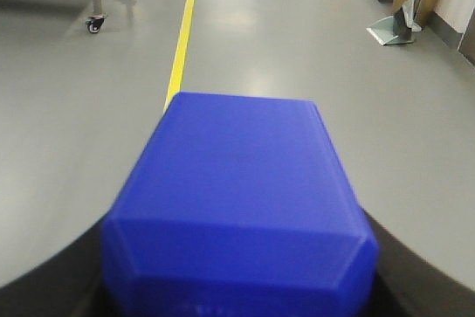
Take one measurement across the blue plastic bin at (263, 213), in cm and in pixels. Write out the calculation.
Actual size ≈ 4.8 cm
Endpoints: (108, 213), (362, 213)
Size in the image = 362 − 108 = 254 px
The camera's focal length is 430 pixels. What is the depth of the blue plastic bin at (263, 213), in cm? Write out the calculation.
Depth = focal length × actual size ÷ size in the image = 430 × 4.8 ÷ 254 = 8.1 cm
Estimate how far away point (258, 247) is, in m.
0.075
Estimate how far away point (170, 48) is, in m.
2.414
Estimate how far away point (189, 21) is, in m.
2.750
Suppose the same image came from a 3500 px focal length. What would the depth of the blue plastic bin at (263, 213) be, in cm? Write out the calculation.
Depth = focal length × actual size ÷ size in the image = 3500 × 4.8 ÷ 254 = 66.1 cm
